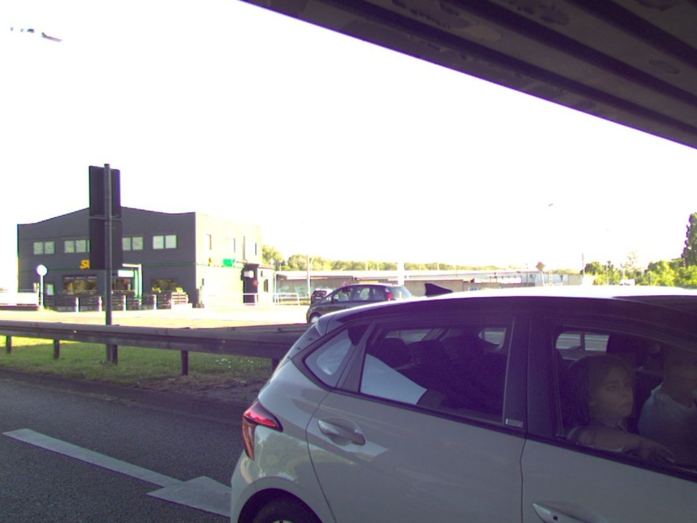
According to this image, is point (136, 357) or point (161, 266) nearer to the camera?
point (136, 357)

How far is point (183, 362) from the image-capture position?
11.2 metres

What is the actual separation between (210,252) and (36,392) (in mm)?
41702

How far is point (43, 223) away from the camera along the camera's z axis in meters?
54.2

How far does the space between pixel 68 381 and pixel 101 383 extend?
83 centimetres

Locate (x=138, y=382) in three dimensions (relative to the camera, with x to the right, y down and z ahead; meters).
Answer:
(-2.93, 1.66, 8.80)

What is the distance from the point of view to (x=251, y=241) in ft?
187

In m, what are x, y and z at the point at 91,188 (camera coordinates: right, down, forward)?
(-4.56, -1.25, 11.31)

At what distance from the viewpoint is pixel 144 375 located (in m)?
9.22

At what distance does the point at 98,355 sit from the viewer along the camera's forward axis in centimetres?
1281

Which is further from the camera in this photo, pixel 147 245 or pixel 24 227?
pixel 24 227

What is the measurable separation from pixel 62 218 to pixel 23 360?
150ft

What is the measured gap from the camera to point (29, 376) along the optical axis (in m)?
10.2

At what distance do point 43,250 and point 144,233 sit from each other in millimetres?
10842

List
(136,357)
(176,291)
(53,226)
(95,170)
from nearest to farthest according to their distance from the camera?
(95,170), (136,357), (176,291), (53,226)

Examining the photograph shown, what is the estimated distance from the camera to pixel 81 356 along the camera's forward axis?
12.8m

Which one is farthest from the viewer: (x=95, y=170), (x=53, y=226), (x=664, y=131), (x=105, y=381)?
(x=53, y=226)

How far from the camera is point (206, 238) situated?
50249mm

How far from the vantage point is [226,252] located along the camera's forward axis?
52.9 meters

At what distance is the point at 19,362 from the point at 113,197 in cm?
339

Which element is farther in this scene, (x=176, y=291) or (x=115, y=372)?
(x=176, y=291)

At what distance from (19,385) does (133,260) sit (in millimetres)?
42517

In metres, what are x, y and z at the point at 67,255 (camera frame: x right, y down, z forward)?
(-23.48, -0.44, 53.39)
